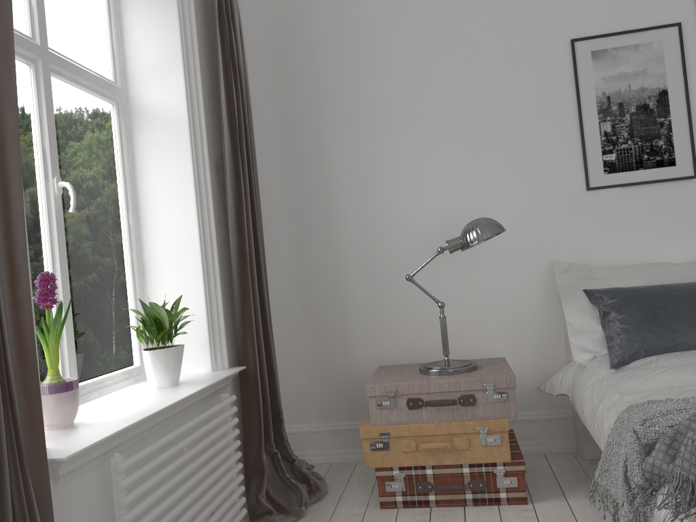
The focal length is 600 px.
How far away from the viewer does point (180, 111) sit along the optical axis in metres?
2.70

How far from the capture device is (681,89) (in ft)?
10.2

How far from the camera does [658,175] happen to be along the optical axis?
10.3 ft

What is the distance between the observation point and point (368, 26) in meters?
3.40

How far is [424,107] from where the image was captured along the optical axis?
3345mm

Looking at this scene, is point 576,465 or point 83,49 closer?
point 83,49

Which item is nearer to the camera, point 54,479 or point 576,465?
point 54,479

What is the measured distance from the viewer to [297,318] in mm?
3464

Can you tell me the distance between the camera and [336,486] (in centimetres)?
301

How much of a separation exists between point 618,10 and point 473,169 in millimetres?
1110

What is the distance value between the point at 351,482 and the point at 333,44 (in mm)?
2387

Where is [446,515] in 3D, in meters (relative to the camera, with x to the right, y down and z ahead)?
(0.42, 1.07, 2.54)

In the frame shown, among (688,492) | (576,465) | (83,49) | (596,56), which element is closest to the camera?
(688,492)

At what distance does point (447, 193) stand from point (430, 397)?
47.4 inches

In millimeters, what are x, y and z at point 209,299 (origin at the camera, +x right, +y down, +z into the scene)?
(-621, 172, 2695)

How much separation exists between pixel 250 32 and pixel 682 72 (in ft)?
7.74

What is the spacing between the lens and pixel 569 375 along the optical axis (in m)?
2.92

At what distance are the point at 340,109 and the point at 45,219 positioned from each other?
1.79m

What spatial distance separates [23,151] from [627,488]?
7.21 feet

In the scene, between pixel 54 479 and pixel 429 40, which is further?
pixel 429 40

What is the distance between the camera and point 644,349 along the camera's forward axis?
2.50m

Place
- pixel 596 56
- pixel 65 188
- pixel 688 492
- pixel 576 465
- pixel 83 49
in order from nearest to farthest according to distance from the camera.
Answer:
pixel 688 492 < pixel 65 188 < pixel 83 49 < pixel 576 465 < pixel 596 56

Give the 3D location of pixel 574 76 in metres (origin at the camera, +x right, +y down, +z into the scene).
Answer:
(1.20, -0.98, 3.20)
